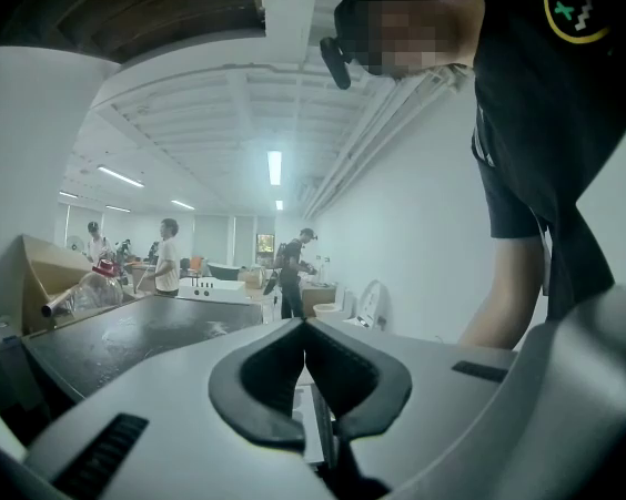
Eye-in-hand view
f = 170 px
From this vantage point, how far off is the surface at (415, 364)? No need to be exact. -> The camera sees the surface at (415, 364) at a depth of 2 in.
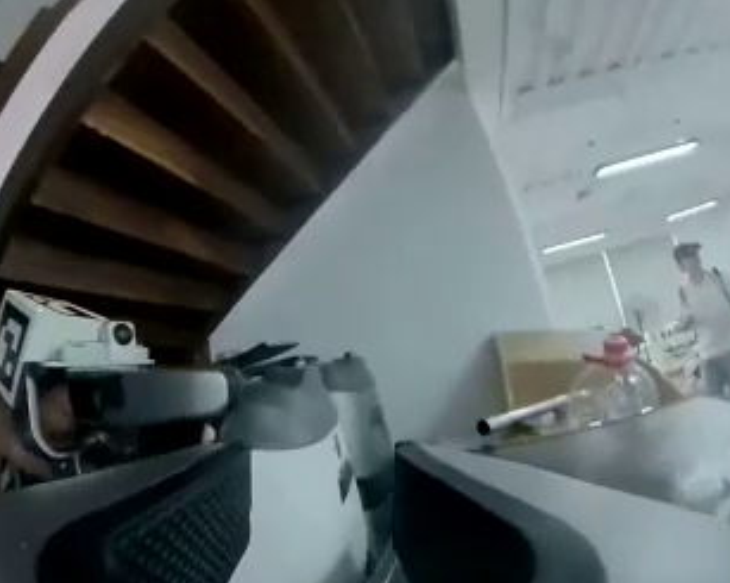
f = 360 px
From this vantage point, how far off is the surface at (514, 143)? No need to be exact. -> The camera sees the surface at (514, 143) at a depth of 107 in.
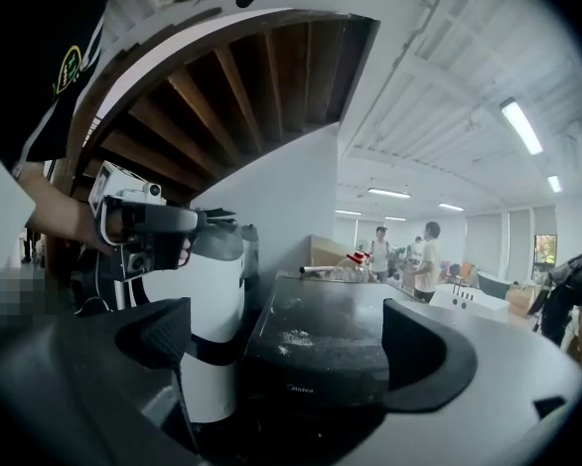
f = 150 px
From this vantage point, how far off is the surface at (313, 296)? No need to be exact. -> The camera sees the surface at (313, 296) at a depth of 21 in.
